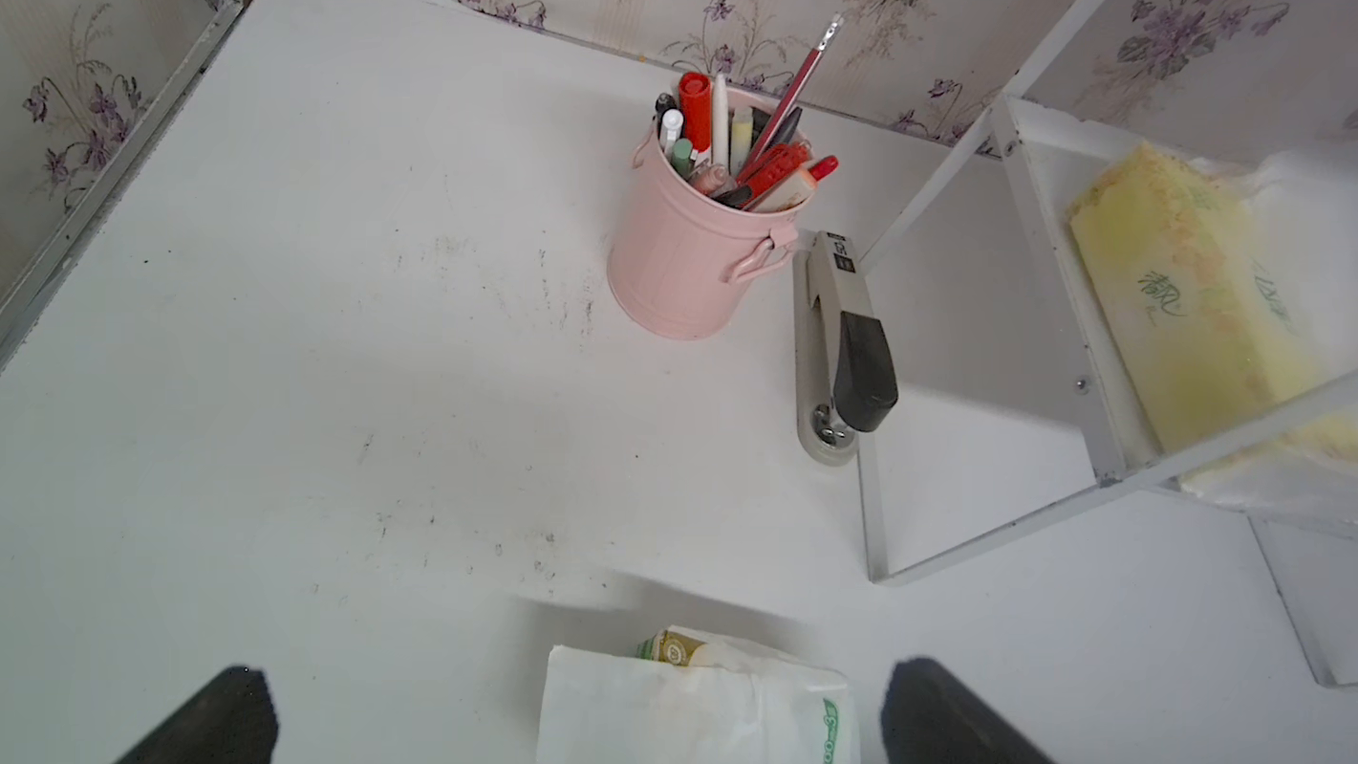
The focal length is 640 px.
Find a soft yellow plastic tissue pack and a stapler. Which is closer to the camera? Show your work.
Soft yellow plastic tissue pack: pixel (1197, 314), depth ≈ 21.9 cm
Stapler: pixel (840, 345), depth ≈ 38.0 cm
Depths: 21.9 < 38.0
Closer to the camera: soft yellow plastic tissue pack
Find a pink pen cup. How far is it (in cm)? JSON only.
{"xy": [694, 250], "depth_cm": 35.2}
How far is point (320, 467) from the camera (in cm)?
33.6
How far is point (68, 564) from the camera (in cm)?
29.3
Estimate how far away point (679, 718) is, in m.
0.264
